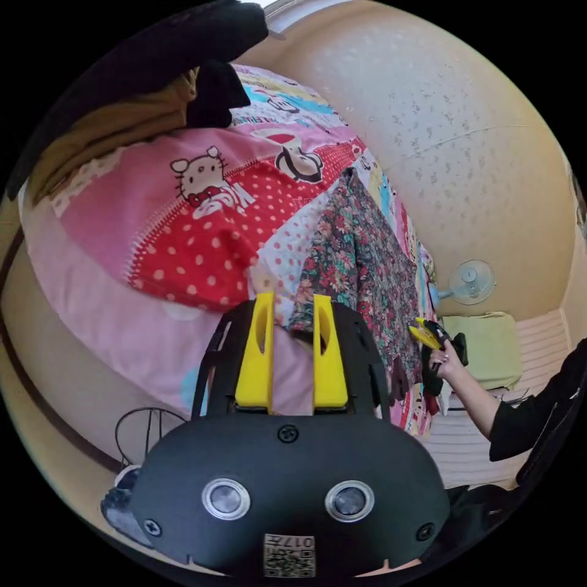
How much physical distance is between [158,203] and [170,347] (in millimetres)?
136

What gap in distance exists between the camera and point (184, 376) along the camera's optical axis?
0.129 metres

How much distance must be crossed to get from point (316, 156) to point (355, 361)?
50.2 centimetres

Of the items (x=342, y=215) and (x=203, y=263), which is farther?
(x=342, y=215)

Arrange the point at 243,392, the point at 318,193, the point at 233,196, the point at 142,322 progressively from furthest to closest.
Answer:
the point at 318,193, the point at 233,196, the point at 142,322, the point at 243,392

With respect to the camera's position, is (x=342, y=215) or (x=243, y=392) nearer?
(x=243, y=392)

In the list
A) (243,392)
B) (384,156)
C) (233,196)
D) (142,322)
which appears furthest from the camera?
(384,156)

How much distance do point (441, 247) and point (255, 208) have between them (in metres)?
1.695

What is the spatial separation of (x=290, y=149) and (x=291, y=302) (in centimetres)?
35.0

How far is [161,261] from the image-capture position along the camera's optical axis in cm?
12.3

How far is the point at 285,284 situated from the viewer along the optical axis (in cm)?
21.7

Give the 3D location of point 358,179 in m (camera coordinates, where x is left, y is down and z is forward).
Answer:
(-0.198, -0.393, 0.463)

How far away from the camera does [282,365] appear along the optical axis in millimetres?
195

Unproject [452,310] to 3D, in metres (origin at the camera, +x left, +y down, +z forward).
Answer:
(-1.816, 0.118, 1.535)

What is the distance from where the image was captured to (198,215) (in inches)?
6.10

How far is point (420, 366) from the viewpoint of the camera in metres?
0.563

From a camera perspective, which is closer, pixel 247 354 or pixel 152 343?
pixel 247 354

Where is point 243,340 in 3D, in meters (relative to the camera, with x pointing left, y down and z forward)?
(0.028, 0.021, 0.085)

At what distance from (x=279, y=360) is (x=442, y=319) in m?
2.344

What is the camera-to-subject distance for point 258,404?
6.1cm

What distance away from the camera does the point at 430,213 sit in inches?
40.92

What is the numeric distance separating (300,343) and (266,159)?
30.2cm

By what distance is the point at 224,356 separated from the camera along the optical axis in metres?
0.077
